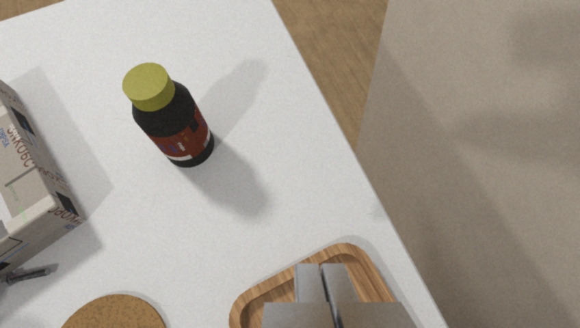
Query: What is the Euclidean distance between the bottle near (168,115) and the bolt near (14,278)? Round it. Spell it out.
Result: Seven inches.
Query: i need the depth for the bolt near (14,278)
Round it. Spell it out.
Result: Ten inches.
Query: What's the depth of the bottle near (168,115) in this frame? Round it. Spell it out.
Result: Nine inches.
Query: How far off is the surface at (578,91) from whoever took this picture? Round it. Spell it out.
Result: Fourteen inches.
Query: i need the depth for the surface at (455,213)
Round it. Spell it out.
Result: Twenty-six inches.
